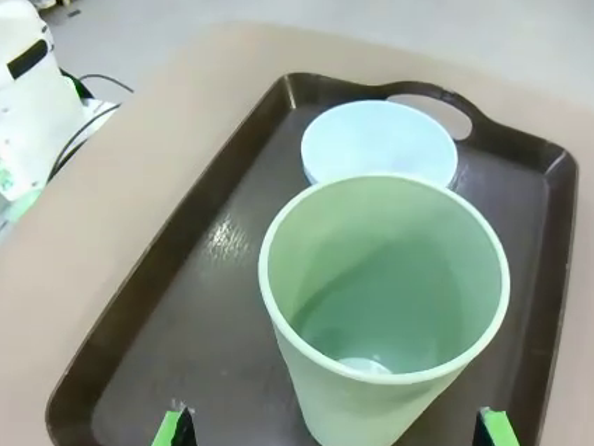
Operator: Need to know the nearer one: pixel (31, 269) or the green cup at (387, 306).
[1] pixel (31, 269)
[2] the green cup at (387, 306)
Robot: 2
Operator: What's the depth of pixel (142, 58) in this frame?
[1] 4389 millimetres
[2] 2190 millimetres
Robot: 2
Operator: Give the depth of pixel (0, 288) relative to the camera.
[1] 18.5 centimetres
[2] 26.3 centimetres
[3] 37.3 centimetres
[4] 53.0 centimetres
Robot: 3
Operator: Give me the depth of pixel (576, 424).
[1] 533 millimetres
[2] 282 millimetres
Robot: 2
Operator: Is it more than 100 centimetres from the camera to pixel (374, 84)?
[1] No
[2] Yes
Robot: 1
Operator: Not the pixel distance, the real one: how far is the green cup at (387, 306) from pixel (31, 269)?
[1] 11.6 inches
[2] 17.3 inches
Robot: 1
